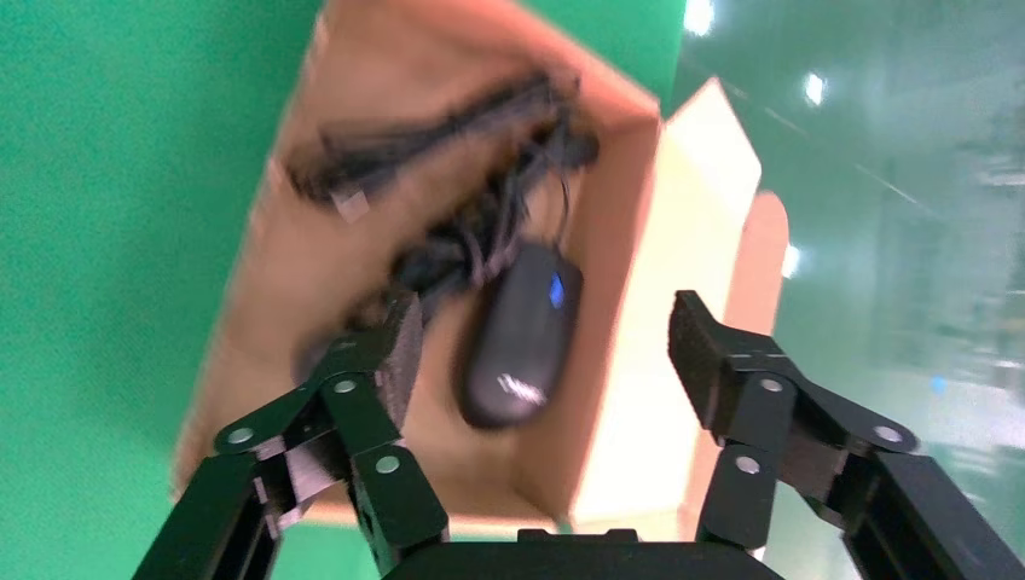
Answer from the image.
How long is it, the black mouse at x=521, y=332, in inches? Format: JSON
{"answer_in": 4.3}
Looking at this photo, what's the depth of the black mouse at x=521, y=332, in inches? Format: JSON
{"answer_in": 11.5}
